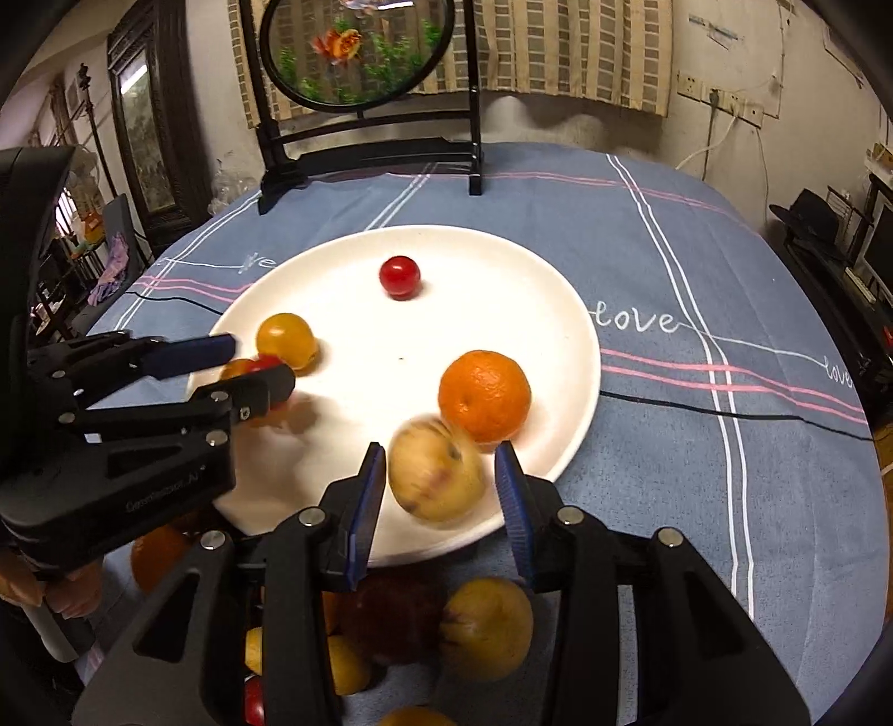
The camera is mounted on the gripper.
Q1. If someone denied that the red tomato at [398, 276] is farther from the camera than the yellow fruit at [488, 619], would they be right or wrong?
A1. wrong

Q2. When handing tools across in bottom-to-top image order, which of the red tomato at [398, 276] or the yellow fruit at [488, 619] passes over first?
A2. the yellow fruit

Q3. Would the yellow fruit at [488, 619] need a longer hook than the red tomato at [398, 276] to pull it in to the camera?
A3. no

